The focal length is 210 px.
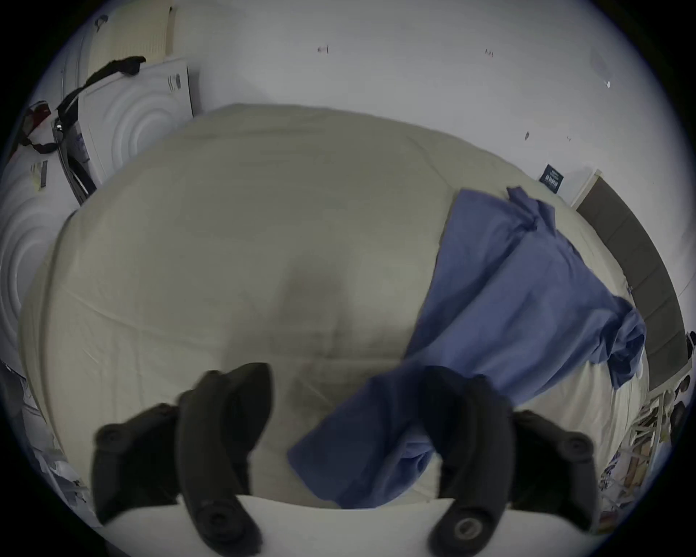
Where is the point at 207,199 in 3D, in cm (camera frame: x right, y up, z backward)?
(-17.0, 9.6, -20.0)

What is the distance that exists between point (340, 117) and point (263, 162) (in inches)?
15.98

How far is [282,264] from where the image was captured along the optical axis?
6.44 inches

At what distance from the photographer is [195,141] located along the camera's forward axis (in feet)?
1.035

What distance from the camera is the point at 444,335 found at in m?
0.143

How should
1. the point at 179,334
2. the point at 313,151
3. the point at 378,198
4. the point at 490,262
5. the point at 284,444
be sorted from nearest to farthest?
1. the point at 284,444
2. the point at 179,334
3. the point at 490,262
4. the point at 378,198
5. the point at 313,151

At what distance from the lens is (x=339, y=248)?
18.1 cm

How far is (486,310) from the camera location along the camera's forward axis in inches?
5.95

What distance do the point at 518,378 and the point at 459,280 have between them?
108 mm

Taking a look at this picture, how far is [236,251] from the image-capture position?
0.539 feet

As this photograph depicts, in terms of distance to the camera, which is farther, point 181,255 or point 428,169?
point 428,169

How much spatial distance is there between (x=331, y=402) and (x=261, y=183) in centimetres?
24.7

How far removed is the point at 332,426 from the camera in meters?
0.098

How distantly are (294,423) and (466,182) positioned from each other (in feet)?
1.465

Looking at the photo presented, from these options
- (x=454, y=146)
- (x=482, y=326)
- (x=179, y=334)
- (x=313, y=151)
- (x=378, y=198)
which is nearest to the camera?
(x=179, y=334)

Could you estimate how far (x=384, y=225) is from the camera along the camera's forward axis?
207 millimetres

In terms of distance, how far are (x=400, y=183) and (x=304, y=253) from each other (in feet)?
0.612

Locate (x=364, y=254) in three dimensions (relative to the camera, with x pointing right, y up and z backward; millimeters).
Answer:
(15, 21, -181)

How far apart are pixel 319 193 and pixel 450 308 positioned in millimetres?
184

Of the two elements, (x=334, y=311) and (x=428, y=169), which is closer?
(x=334, y=311)

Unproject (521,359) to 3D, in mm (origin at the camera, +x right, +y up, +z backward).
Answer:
(154, -71, -130)

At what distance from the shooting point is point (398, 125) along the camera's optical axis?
535 mm
